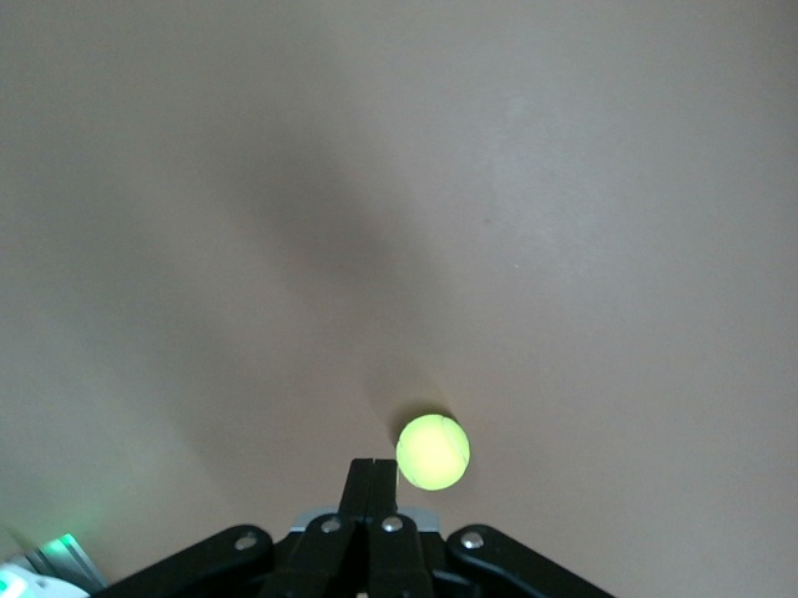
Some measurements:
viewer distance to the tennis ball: 41 cm
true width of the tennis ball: 6 cm
